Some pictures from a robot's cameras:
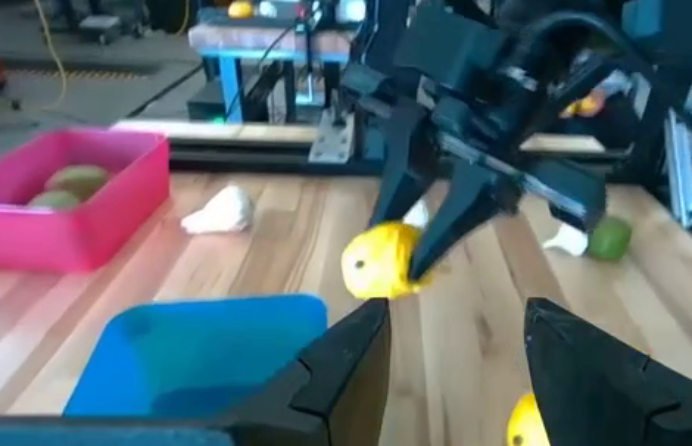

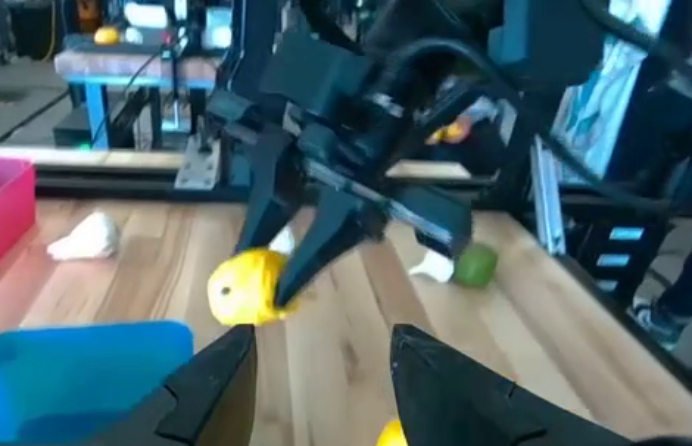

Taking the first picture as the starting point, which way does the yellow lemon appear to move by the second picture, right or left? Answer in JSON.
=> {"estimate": "left"}
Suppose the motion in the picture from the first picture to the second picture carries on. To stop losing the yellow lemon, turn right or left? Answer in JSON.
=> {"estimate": "left"}
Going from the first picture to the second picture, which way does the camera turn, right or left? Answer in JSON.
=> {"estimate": "right"}
